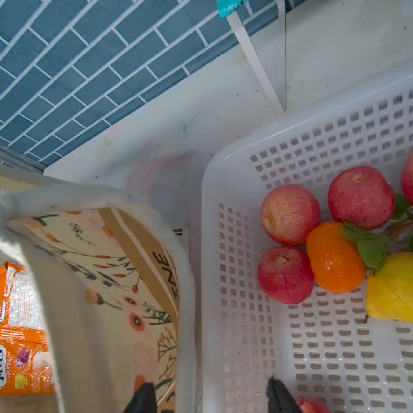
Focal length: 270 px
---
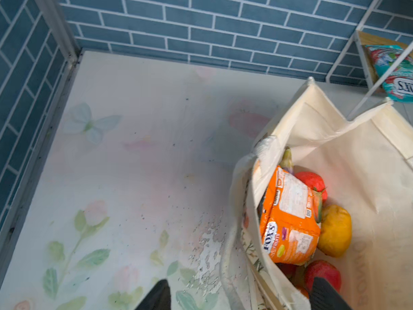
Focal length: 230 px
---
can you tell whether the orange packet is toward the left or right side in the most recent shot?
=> Right.
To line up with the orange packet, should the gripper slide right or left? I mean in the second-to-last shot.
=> Left.
